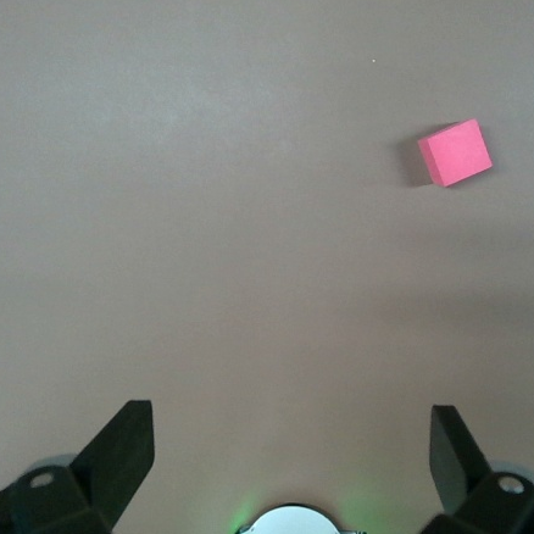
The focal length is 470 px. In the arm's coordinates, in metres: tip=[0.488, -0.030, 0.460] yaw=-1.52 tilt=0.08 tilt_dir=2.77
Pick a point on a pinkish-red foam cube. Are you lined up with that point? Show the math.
Pinkish-red foam cube: at (455, 153)
Spot straight below the gripper: (325, 243)
Error right in the picture ≈ 0.152 m
Error up in the picture ≈ 0.111 m
Picture right, in the arm's axes = (cos(yaw), sin(yaw)) = (cos(-1.52), sin(-1.52)) = (0.051, -0.999)
Picture up, in the arm's axes = (-sin(yaw), cos(yaw)) = (0.999, 0.051)
Move = error right * picture right + error up * picture up = 0.152 * (0.051, -0.999) + 0.111 * (0.999, 0.051) = (0.119, -0.146) m
Goal = tip + move = (0.488, -0.030) + (0.119, -0.146) = (0.607, -0.176) m
Length of the move = sqrt(0.119^2 + (-0.146)^2) = 0.188 m
Lined up (within 0.02 m)? 0.188 >= 0.02, so no
